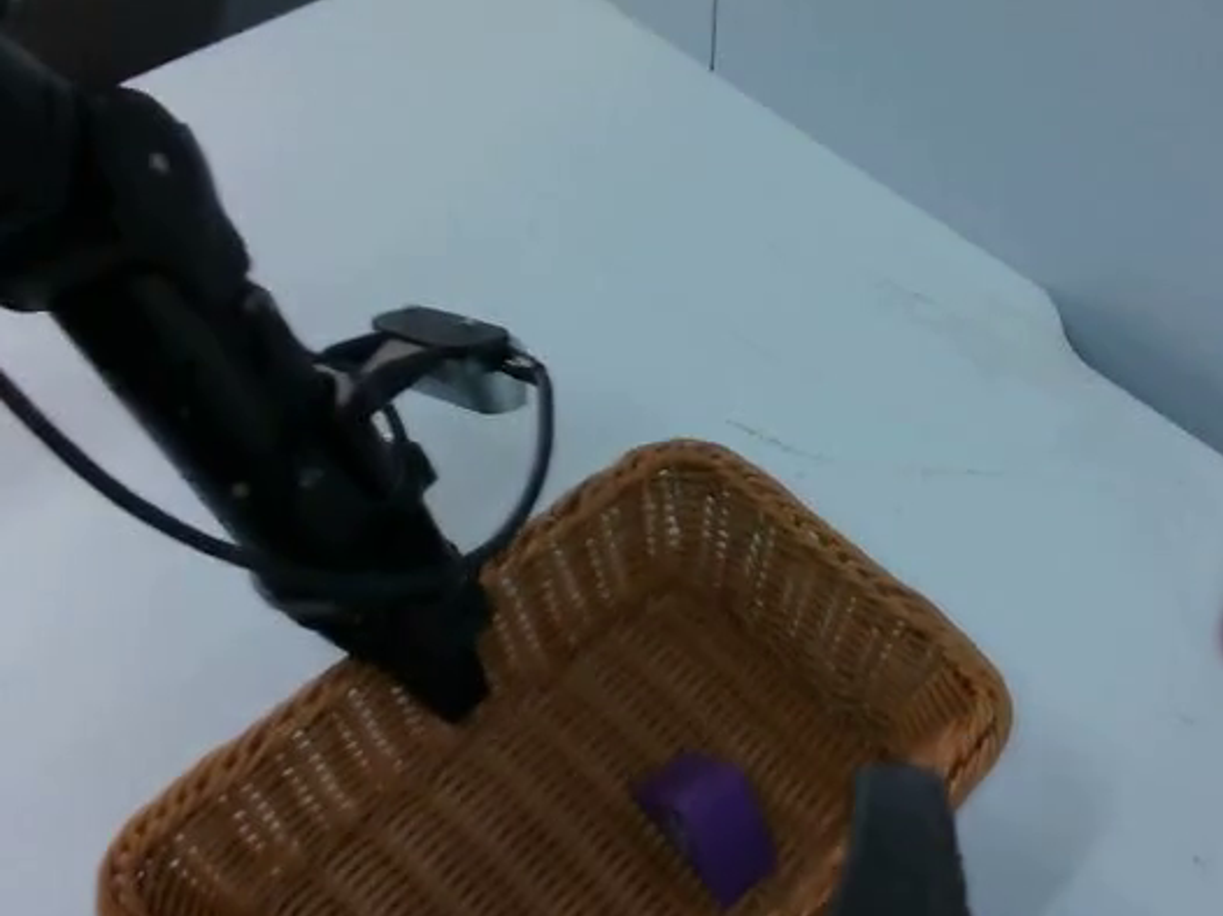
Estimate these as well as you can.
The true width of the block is 36 mm.
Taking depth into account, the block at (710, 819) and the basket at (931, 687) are 104 mm apart.
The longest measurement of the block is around 58 mm.
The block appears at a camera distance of 534 mm.
